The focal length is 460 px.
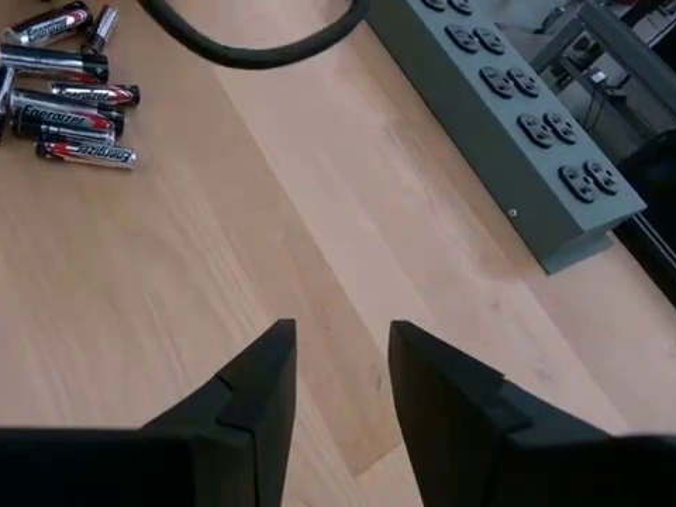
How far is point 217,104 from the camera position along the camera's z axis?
27.3cm

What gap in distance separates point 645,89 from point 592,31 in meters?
0.383

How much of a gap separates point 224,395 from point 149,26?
0.290m

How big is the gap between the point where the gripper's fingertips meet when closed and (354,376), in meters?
0.120

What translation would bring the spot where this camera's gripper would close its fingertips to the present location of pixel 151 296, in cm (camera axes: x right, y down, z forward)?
(-8.3, -0.1, 8.3)

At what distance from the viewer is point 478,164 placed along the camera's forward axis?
0.366 metres

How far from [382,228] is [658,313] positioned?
0.867ft

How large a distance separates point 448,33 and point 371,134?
12.9cm

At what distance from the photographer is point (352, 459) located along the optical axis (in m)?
0.200

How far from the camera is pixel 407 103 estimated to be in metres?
0.378

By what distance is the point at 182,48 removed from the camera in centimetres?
28.4

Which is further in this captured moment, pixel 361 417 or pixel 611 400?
pixel 611 400

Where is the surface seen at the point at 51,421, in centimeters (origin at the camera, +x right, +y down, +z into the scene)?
(-10.1, 5.9, 15.2)

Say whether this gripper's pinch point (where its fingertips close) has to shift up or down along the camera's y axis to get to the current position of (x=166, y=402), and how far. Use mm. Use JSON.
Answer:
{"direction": "down", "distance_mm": 39}

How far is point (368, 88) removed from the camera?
361mm

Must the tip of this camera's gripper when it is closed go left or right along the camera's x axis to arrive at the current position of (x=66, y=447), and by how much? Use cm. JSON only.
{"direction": "left", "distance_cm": 2.3}

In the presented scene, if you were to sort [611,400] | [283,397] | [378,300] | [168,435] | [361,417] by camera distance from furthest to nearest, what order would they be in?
[611,400] > [378,300] > [361,417] > [283,397] > [168,435]

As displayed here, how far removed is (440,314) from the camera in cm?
27.2

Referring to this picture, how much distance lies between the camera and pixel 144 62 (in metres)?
0.261

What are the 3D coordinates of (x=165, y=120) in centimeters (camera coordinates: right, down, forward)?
(-9.6, -7.4, 24.7)

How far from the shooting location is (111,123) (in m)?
0.217

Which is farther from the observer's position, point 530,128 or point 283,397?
point 530,128

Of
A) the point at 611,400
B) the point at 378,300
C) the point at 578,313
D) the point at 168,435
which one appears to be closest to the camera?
the point at 168,435

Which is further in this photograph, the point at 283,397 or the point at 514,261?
the point at 514,261

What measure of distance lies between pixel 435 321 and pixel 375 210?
78mm

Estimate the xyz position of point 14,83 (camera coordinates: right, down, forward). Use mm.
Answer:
(-157, -83, 210)

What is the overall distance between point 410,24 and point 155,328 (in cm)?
32.6
